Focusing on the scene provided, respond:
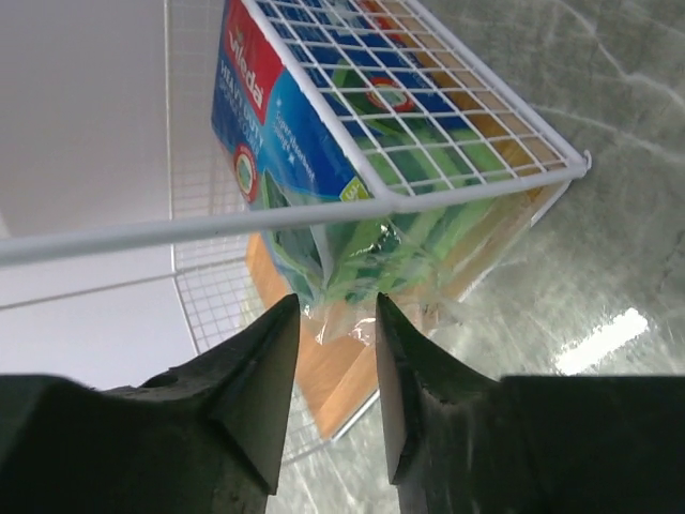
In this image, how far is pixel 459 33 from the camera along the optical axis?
16.3 centimetres

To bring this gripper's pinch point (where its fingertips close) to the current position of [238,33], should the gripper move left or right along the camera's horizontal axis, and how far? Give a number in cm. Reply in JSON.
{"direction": "left", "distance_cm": 3.5}

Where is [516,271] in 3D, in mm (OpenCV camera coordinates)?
(65, 7, 166)

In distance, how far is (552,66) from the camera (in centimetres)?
13.6

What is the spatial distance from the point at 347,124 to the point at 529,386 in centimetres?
9.3

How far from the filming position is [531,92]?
14.4 centimetres

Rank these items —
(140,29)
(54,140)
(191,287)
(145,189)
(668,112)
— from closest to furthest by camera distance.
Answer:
(668,112), (140,29), (54,140), (145,189), (191,287)

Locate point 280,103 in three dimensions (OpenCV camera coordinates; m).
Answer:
(-0.022, -0.047, 0.131)

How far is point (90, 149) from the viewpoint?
28.3cm

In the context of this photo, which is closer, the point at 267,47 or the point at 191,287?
the point at 267,47

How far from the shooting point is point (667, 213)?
118mm

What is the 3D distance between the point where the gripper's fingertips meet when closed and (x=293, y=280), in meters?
0.020

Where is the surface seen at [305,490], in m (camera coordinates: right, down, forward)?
(-0.050, 0.260, 0.459)

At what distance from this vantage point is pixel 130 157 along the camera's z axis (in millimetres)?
300

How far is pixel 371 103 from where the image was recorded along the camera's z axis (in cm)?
12.2

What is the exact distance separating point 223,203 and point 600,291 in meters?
0.294

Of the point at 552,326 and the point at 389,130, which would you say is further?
the point at 552,326

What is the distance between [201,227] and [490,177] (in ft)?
0.260

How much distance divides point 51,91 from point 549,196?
276mm

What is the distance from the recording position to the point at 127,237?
6.6 centimetres

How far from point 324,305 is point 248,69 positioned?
0.088m

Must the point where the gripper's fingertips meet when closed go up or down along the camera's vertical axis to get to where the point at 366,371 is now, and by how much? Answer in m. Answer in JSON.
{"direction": "down", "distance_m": 0.054}

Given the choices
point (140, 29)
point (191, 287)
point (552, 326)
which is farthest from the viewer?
point (191, 287)

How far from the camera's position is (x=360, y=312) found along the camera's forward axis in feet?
0.515

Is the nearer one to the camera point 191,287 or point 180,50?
point 180,50

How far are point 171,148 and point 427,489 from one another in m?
0.286

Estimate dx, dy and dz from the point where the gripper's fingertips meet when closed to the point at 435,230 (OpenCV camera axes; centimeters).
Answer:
(3.0, -2.6, -2.5)
